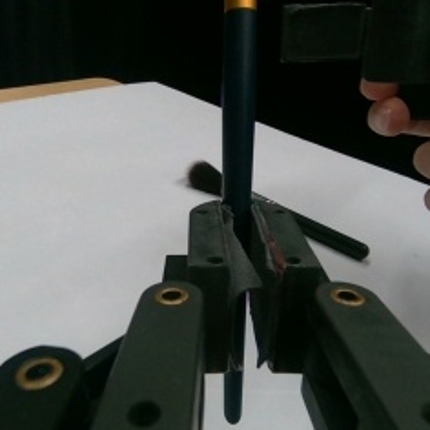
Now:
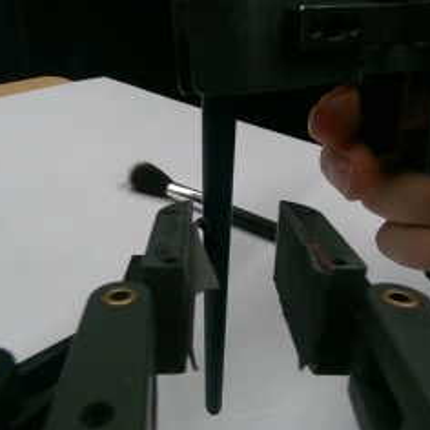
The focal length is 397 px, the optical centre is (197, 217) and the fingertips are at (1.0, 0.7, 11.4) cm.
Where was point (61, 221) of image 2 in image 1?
[126, 209]
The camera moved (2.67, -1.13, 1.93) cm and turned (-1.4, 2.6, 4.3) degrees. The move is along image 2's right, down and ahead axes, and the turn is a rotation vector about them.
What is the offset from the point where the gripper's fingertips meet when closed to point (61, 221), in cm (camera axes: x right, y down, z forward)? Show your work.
In image 1: (126, 209)
Lens distortion: small
Corrected for the turn = (126, 209) rotated by (1.4, -2.6, -4.3) degrees = (106, 205)
Shift in x = 106 - 61 = 45 px
Pixels from centre = 106 - 197 = -91 px
Depth = (focal length × move right - pixels from centre × move ahead) / shift = (397 × 2.67 - (-91) × 1.93) / 45 = (1059.99 - (-175.63)) / 45 = 1235.62 / 45 = 27.5 cm
Right of the camera = (x - centre x) × depth / focal length = (61 - 197) × 27.5 / 397 = -9.4 cm
Down from the camera = (y - centre y) × depth / focal length = (221 - 217) × 27.5 / 397 = 0.3 cm
Offset = (right, down, depth) - fingertips = (-9.4, 0.3, 27.5) - (1.0, 0.7, 11.4) = (-10.4, -0.4, 16.1) cm
If I closed now, would that point be between the fingertips? no
